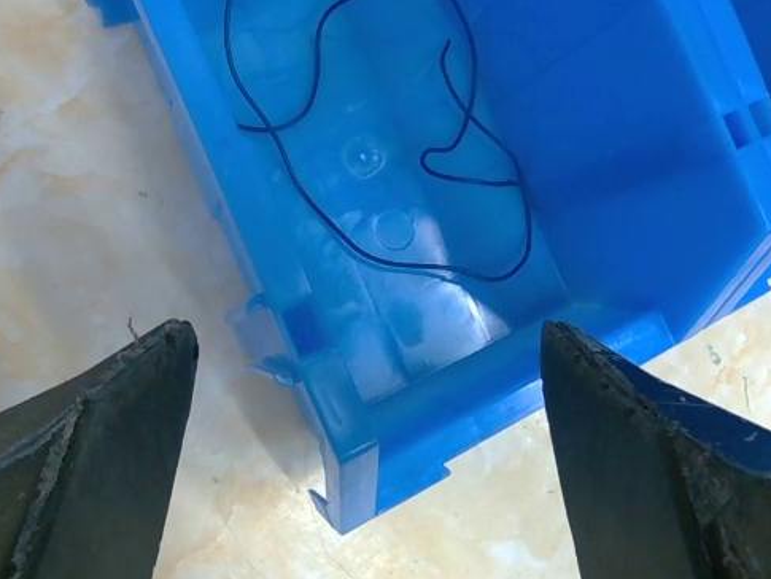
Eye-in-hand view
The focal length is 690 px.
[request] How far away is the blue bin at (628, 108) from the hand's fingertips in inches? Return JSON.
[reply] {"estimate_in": 5.3}
